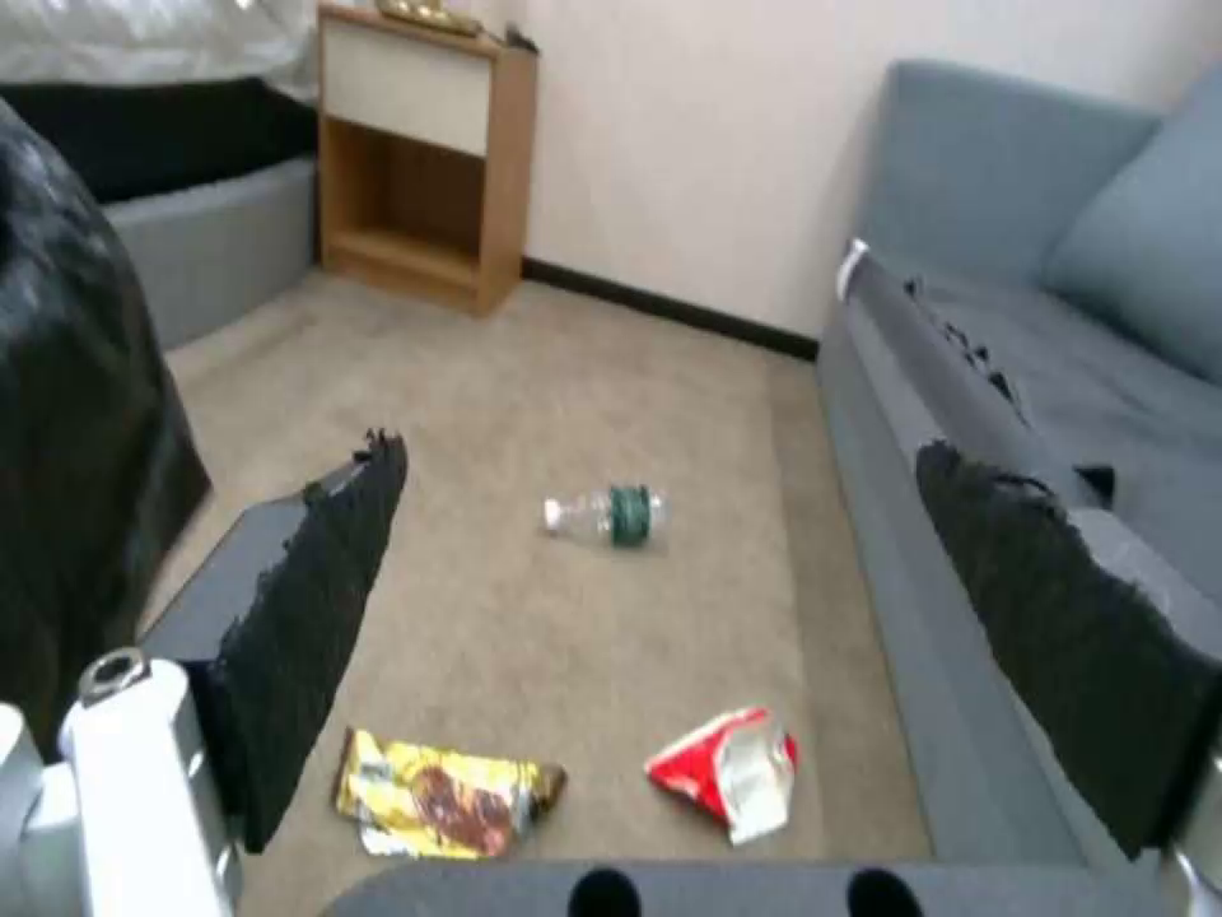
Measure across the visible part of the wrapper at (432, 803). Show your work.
Physical span ≈ 17.0 cm
Endpoints: (335, 786), (531, 821)
Apparent span = √((531 - 335)² + (821 - 786)²) = 199 px
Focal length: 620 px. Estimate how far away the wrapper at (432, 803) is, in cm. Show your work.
Depth = focal length × physical span / apparent span = 620 × 17.0 / 199 = 53.0 cm
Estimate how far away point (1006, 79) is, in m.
1.27
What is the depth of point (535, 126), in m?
1.59
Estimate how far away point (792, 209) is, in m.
1.56
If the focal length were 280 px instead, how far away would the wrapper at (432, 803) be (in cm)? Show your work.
Depth = focal length × physical span / apparent span = 280 × 17.0 / 199 = 23.9 cm
